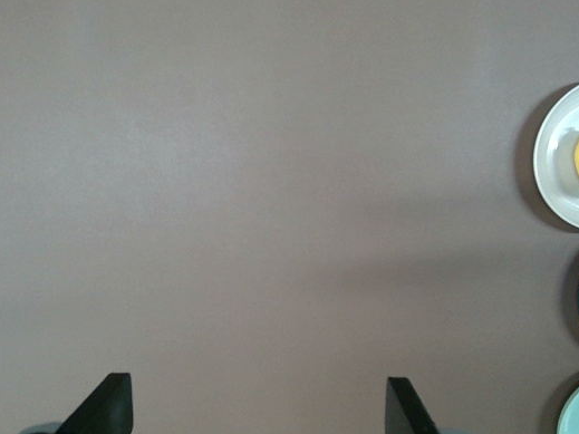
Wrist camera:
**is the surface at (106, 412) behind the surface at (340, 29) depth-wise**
no

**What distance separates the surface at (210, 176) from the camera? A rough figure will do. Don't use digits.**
fifty-seven centimetres

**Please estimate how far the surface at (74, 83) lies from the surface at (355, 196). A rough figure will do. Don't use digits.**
thirty-nine centimetres

